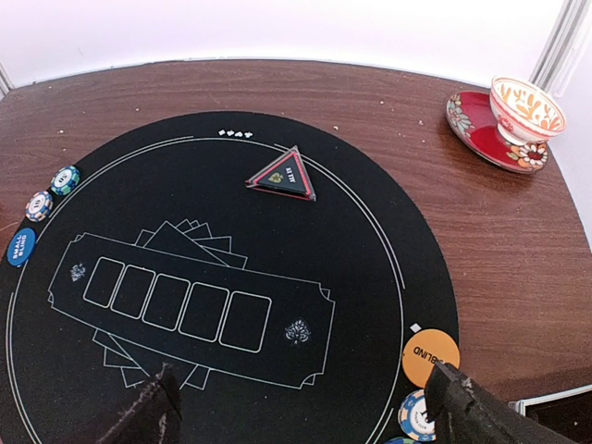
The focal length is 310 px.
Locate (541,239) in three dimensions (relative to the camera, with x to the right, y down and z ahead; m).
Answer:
(0.265, 0.021, 0.275)

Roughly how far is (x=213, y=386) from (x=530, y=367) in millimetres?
269

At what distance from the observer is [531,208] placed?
0.976 ft

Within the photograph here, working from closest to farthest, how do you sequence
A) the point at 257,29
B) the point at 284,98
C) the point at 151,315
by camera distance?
the point at 151,315
the point at 284,98
the point at 257,29

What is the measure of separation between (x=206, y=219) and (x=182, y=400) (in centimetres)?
16.1

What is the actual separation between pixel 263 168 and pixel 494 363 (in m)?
0.287

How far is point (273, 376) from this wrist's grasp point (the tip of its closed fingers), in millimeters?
137

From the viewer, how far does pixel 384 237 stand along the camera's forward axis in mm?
275

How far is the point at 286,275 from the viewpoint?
0.842ft

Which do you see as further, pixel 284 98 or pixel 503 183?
pixel 284 98

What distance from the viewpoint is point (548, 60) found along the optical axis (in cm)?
36.8

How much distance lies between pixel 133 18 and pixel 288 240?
0.481 m

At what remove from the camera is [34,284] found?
0.793 ft

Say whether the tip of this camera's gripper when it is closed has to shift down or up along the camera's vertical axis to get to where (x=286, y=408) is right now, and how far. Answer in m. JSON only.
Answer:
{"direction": "down", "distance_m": 0.082}

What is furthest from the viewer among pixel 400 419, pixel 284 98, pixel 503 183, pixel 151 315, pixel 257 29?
pixel 257 29

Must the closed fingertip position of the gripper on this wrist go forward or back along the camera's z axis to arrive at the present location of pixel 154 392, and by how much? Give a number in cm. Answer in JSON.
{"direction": "back", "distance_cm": 1.7}

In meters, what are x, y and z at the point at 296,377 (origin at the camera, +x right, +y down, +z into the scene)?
(-0.003, 0.116, 0.211)

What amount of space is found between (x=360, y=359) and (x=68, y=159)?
422 mm

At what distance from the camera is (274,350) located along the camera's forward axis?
223 mm

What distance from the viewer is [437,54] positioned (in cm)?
42.9

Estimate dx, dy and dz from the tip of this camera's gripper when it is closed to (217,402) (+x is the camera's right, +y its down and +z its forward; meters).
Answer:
(-0.063, 0.081, 0.107)

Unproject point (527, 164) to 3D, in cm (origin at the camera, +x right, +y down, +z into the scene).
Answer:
(28.8, -7.0, 32.3)

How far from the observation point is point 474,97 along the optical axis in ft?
1.252

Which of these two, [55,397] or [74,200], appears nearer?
[55,397]

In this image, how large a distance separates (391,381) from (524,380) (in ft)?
0.417

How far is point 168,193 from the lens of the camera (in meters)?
0.302

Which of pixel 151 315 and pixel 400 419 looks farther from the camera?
pixel 151 315
